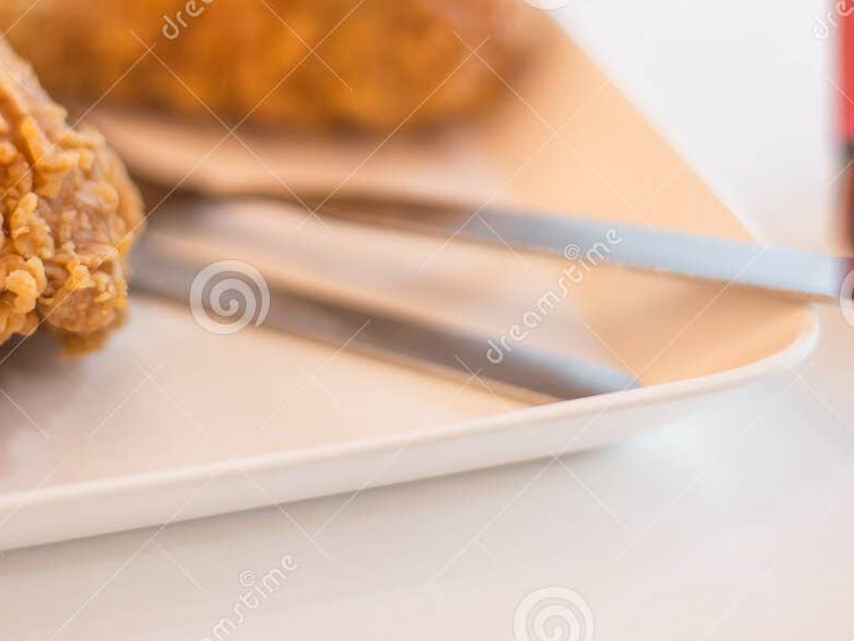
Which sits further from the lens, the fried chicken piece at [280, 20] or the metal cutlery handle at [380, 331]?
It would be the fried chicken piece.
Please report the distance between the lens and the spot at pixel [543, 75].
The spot at pixel [543, 75] sits about 42.1 centimetres away.
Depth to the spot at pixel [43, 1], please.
I'd estimate 43.8 centimetres.
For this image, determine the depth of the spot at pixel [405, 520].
Estimated at 33.5 centimetres.
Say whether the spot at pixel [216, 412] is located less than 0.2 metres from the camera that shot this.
no
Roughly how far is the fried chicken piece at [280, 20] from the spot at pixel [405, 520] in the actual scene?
I get 13.0 centimetres.
